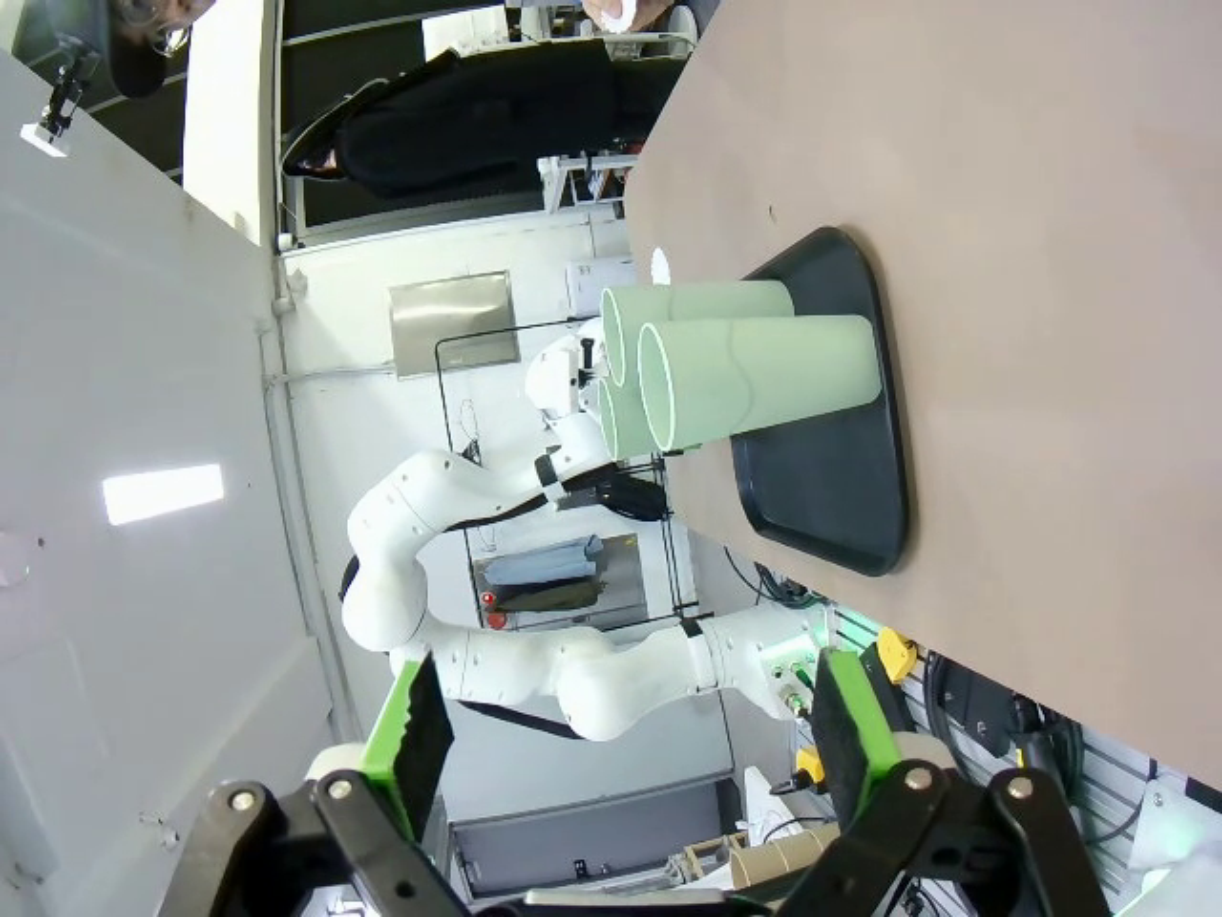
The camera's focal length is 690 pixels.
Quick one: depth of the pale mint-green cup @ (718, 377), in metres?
That's 0.421 m.
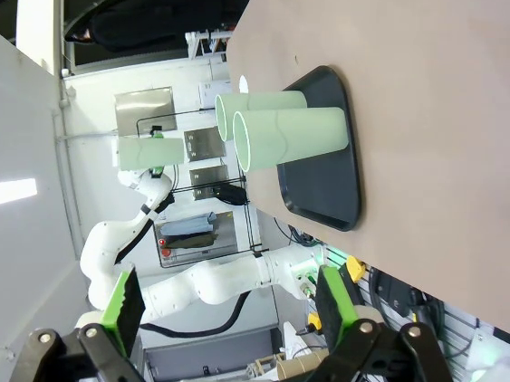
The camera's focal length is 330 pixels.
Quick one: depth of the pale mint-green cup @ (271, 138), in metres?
That's 0.421 m.
